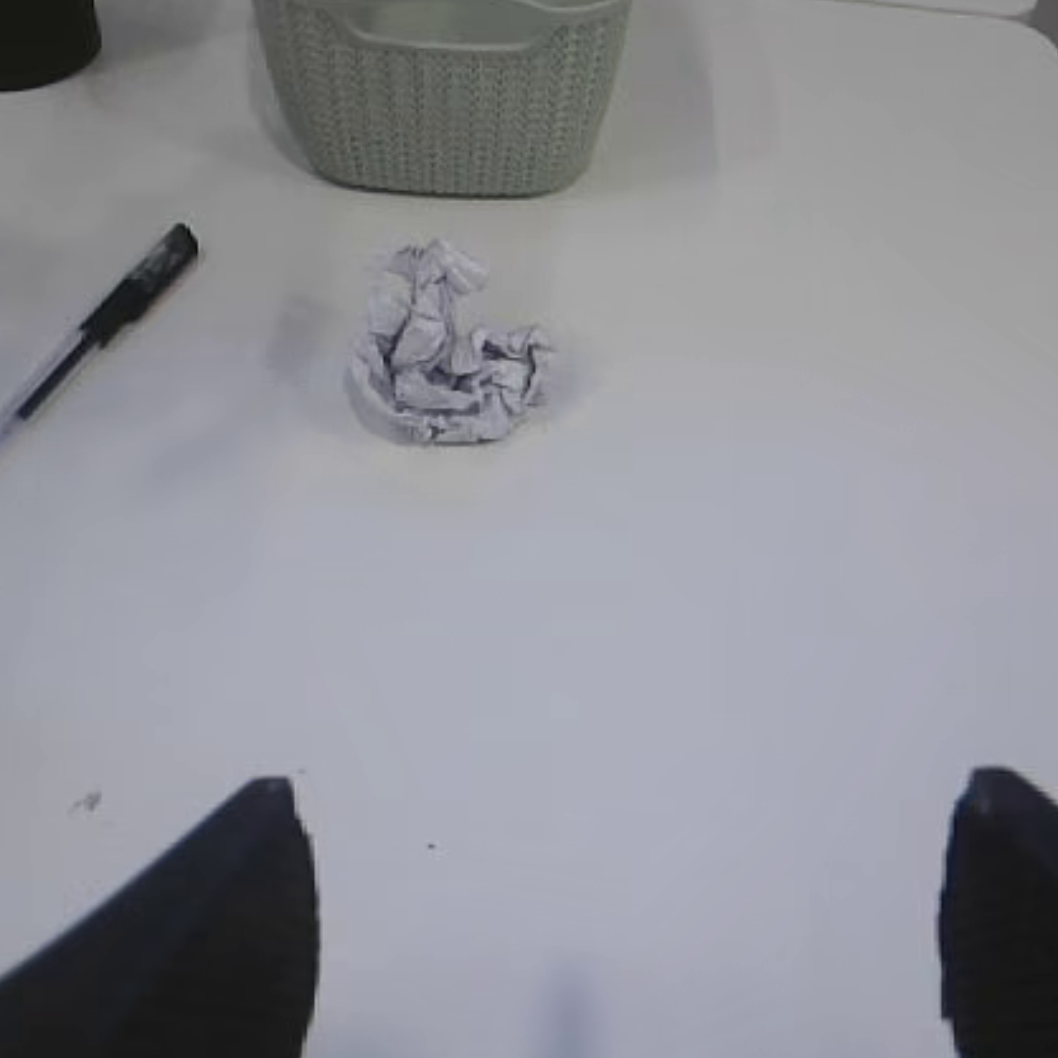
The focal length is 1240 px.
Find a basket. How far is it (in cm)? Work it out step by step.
Pixel: (419, 90)
Endpoints: (277, 92), (610, 92)
Apparent size = 610 - 277 = 333 px
Physical size: about 13.2 cm
Depth = focal length * physical size / apparent size = 1240 * 13.2 / 333 = 49.2 cm
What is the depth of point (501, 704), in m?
0.379
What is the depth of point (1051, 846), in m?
0.099
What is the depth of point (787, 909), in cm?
34.8
